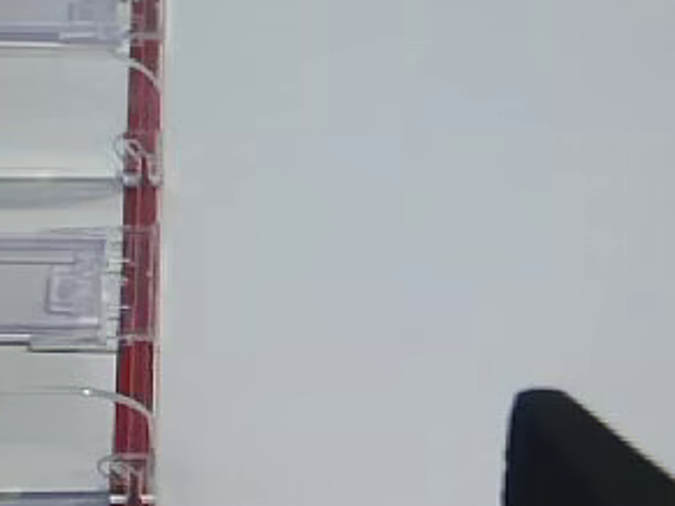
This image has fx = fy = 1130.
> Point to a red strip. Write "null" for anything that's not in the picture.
(135, 386)
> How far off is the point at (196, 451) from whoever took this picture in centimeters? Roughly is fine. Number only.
31
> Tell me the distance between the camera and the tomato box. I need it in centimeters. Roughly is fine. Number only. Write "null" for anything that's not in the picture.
null
